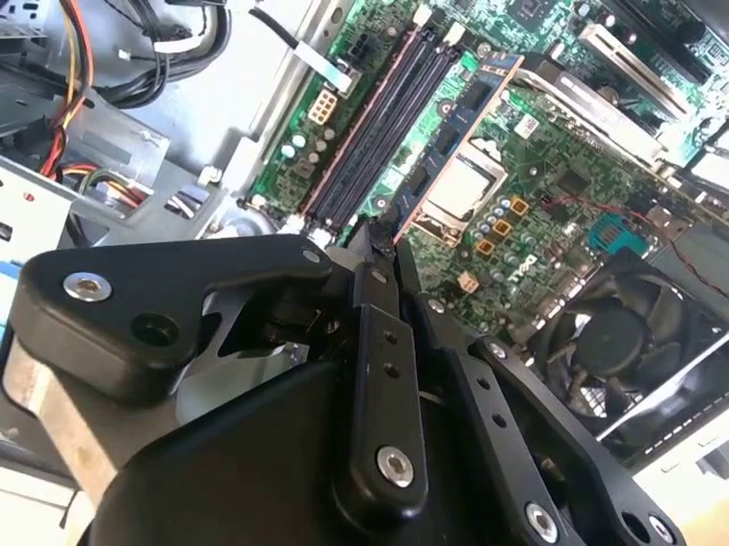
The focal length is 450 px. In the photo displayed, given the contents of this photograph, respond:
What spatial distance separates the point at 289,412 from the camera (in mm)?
72

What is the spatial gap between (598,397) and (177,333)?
0.249 m

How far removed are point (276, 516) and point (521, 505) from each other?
35 mm

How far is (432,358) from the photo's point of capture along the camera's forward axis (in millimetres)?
104

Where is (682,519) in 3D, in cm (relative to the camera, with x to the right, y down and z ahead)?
(37.7, 29.2, 52.7)

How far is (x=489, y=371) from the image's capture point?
0.100 m

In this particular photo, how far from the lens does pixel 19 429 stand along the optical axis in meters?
0.075

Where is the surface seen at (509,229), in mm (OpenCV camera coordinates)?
(107, -31, 328)

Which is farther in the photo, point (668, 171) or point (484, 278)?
point (484, 278)

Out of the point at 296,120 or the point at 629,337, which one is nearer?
the point at 629,337

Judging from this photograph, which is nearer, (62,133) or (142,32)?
(62,133)

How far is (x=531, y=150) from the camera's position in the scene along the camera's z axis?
0.301 meters

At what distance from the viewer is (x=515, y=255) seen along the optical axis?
0.339 m

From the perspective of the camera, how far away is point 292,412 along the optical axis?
0.072 m

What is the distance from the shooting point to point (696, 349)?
0.213 metres

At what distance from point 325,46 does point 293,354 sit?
0.227 meters

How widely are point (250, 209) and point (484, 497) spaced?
0.287 m

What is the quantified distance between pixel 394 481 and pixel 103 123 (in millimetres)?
259

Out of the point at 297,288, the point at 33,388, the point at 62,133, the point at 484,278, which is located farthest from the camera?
the point at 484,278

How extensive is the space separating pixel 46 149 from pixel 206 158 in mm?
100

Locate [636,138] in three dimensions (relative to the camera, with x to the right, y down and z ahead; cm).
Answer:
(14.0, -6.9, 22.9)

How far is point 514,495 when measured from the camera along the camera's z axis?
66 mm

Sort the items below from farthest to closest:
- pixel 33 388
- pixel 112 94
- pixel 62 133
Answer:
pixel 112 94 > pixel 62 133 > pixel 33 388
